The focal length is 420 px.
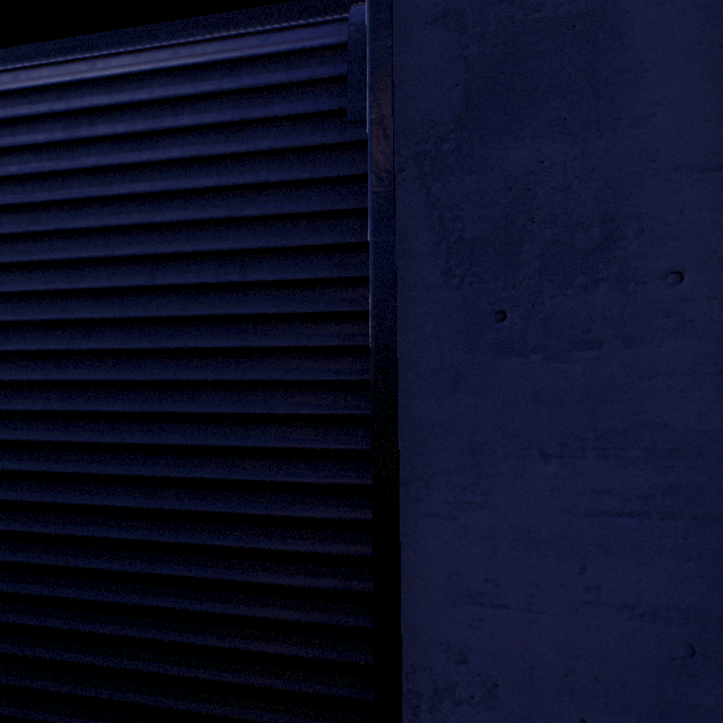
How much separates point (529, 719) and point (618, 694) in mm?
267

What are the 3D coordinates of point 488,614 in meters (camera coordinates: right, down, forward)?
(0.39, 0.76, 1.30)

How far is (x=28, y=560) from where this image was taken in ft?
6.58

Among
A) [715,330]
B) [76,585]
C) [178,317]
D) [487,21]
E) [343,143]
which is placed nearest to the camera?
[715,330]

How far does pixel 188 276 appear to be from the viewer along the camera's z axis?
1.80 m

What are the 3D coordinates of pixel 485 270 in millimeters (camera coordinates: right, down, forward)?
(386, -286, 1272)

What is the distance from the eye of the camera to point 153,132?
1.82m

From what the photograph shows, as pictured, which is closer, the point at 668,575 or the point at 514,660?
the point at 668,575

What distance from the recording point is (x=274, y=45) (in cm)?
171

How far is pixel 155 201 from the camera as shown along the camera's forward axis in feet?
6.00

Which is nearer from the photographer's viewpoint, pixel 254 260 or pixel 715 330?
pixel 715 330

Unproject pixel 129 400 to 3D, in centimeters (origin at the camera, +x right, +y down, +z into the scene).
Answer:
(-100, 16, 188)

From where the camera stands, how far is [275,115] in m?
1.70

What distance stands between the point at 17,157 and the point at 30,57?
0.56m

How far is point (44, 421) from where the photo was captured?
1.97m

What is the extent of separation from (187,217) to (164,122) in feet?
1.43

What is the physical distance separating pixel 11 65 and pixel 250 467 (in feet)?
7.48

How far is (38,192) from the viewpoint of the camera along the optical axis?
76.8 inches

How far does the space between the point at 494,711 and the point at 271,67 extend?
243cm

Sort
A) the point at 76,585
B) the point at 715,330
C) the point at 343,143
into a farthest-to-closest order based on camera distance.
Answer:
the point at 76,585 > the point at 343,143 > the point at 715,330

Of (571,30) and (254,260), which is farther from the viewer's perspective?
(254,260)

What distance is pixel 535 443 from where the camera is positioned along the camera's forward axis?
126 centimetres

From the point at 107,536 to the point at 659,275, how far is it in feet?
7.63
